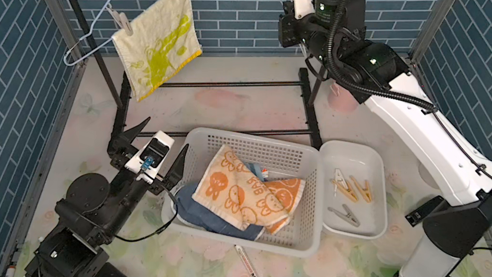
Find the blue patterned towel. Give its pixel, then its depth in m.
(193, 211), 0.818 m
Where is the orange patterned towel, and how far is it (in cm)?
(231, 192), 82.4 cm
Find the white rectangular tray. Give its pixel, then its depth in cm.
(354, 202), 90.0 cm
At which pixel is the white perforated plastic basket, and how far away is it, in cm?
(286, 158), 91.9 cm
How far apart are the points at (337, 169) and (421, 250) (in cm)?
37.4
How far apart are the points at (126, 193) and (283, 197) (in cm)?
41.6
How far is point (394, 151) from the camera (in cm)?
100.4
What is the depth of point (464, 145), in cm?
46.1
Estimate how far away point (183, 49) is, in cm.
97.1
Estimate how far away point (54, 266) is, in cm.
48.8
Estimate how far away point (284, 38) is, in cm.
63.6
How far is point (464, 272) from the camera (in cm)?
80.3
